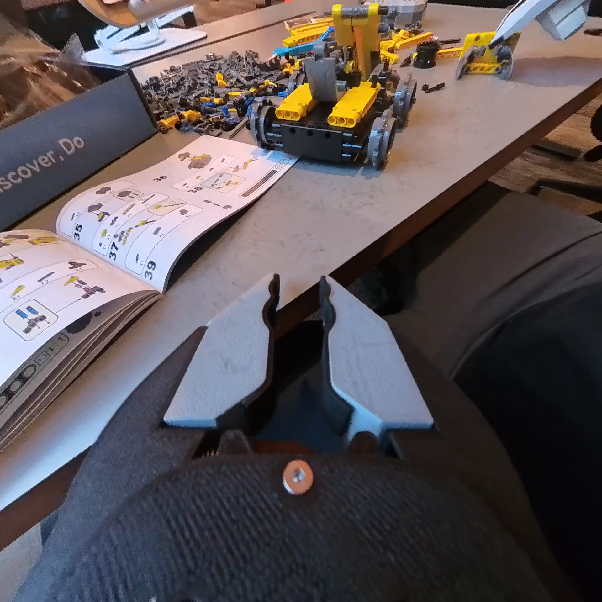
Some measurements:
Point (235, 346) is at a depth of 86 millimeters.
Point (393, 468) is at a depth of 51 millimeters.
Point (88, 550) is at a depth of 41 millimeters.
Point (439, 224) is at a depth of 305 millimeters.
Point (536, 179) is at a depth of 1194 millimeters.
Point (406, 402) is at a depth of 68 millimeters.
